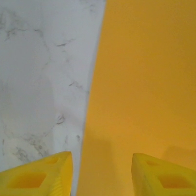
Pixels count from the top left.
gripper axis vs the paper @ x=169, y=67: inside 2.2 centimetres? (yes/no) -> No
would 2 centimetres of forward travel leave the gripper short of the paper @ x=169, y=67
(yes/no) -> Yes
